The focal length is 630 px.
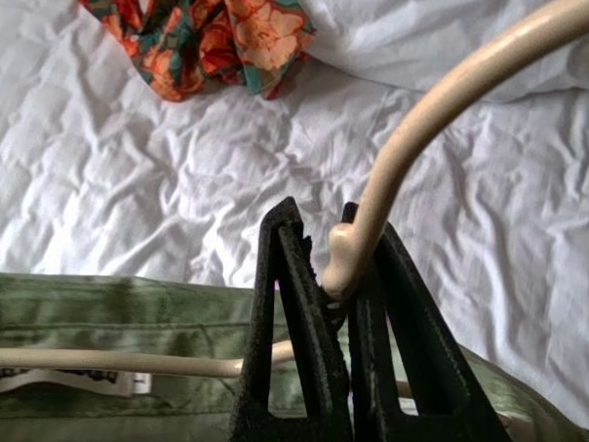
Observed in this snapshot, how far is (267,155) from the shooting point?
85.8 cm

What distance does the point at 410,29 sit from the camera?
833 millimetres

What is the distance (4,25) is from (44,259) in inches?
16.01

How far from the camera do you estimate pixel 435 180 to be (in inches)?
32.90

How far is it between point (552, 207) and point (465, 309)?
0.193 meters

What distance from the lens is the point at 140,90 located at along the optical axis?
35.75 inches

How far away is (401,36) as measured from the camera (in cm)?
84.0

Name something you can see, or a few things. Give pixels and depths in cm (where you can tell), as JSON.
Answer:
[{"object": "orange-and-green patterned garment", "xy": [192, 1], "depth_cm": 84.5}, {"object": "hanger", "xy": [485, 50]}]

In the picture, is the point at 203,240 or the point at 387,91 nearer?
the point at 203,240

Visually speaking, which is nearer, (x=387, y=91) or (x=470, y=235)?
(x=470, y=235)

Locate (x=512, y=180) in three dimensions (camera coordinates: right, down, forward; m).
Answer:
(0.288, -0.053, 0.838)

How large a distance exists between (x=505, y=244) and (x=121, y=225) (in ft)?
1.597

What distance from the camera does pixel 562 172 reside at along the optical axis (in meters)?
0.845

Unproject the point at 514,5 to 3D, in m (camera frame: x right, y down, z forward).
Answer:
(0.277, -0.271, 0.804)

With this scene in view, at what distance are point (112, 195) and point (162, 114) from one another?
5.75 inches

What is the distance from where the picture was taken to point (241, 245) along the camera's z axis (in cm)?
79.2

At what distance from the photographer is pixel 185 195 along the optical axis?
0.828m
